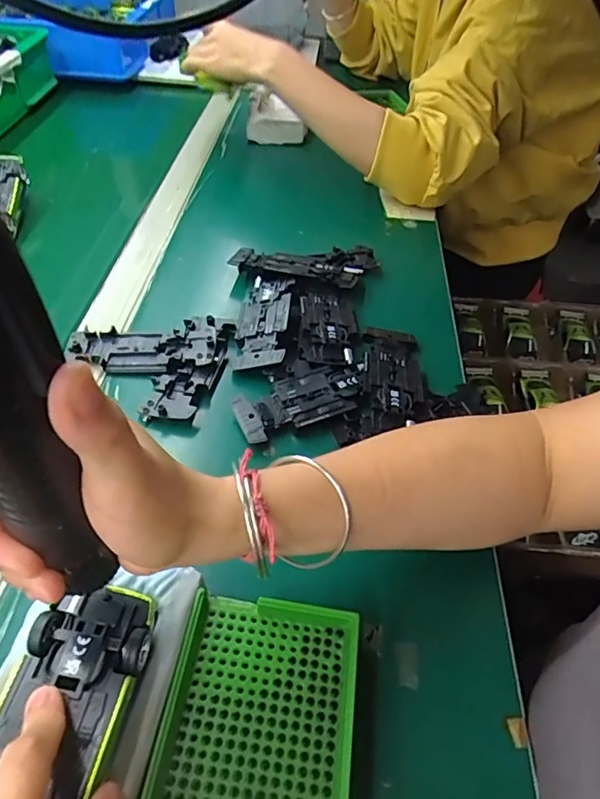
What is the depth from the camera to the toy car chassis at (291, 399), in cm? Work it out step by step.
Edge pixels: (235, 419), (364, 373)
Real span parallel to the image plane ≈ 10.8 cm
Apparent span = √((364 - 235)² + (419 - 373)²) = 137 px
Focal length ≈ 530 px
Depth = focal length · real span / apparent span = 530 · 10.8 / 137 = 41.8 cm
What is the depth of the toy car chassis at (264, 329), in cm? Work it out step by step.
Edge pixels: (259, 275), (247, 370)
Real span parallel to the image plane ≈ 8.6 cm
Apparent span = √((259 - 247)² + (370 - 275)²) = 96 px
Depth = focal length · real span / apparent span = 530 · 8.6 / 96 = 47.5 cm
